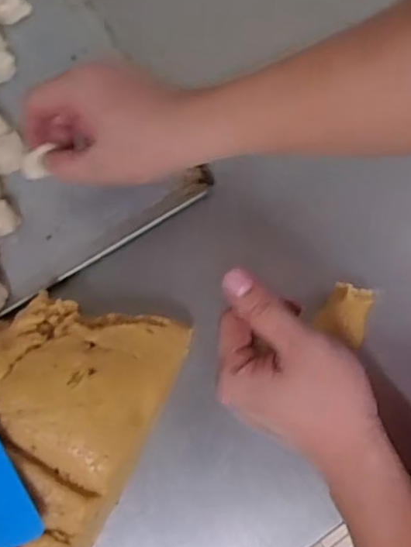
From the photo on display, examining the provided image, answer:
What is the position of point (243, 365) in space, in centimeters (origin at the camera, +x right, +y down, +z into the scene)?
(2.2, 5.4, 32.2)

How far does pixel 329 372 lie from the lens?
0.30m

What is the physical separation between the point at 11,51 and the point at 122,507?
1.320 feet

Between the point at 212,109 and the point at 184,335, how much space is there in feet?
0.54

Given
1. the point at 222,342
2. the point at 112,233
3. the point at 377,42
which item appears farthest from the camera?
the point at 112,233

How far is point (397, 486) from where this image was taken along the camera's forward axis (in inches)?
11.36

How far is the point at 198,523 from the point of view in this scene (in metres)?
0.41

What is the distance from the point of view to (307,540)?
0.41 m

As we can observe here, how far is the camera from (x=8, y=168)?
46.8cm

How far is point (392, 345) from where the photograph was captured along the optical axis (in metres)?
0.46

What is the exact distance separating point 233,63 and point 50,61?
176mm

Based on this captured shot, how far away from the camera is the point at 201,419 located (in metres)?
0.42

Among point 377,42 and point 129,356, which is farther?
point 129,356

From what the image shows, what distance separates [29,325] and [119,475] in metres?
0.12

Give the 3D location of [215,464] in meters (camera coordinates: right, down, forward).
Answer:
(0.008, 0.147, 0.423)

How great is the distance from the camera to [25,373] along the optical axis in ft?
1.19

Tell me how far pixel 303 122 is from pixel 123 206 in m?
0.19

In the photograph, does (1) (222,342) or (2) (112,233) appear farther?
(2) (112,233)

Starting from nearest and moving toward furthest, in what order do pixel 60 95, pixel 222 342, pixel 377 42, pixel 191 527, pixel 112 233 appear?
pixel 377 42, pixel 222 342, pixel 60 95, pixel 191 527, pixel 112 233

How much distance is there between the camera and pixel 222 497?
41.9cm

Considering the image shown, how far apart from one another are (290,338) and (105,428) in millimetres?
141

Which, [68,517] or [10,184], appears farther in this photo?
[10,184]

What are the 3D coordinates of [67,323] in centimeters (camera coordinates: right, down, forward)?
(-10.0, 3.6, 40.2)
